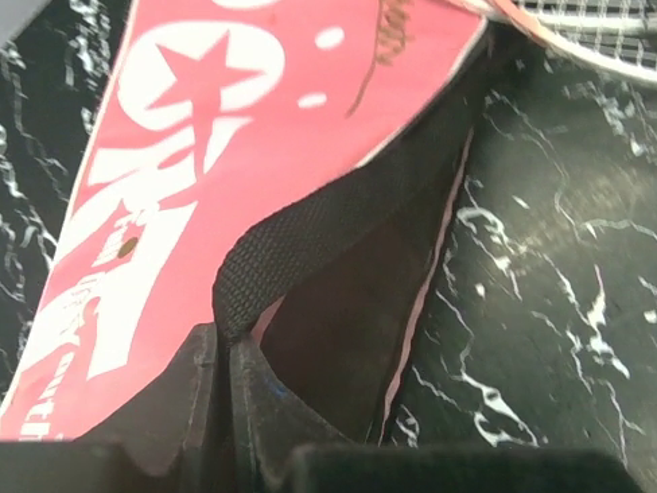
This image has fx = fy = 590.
Q: From where the camera sits, does the spot at (622, 23) lie nearer than the spot at (448, 474)?
A: no
Q: At what distance from the camera does the spot at (504, 395) appear? I need it in centimeters.
A: Approximately 37.7 cm.
Q: The spot at (466, 329) vs the spot at (4, 175): is the first one nearer the camera?
A: yes
Q: quick q: the spot at (257, 431) farther from cam than the spot at (514, 392)?
A: no
Q: For the log: distance between the spot at (257, 431) and the spot at (622, 23)? I need it in centimeters.
A: I get 37.6 cm.
